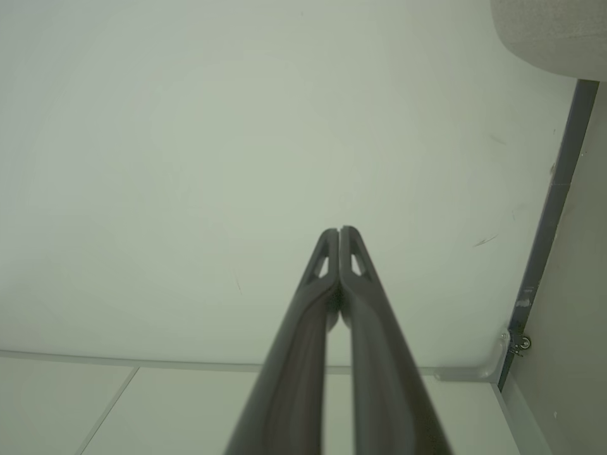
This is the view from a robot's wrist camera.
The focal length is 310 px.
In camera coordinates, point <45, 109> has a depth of 78 cm.
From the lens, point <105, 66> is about 73 cm away.
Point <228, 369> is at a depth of 113 cm.
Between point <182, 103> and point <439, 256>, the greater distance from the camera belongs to point <439, 256>.
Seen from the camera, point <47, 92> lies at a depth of 76 cm.
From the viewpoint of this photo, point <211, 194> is 85 cm away.
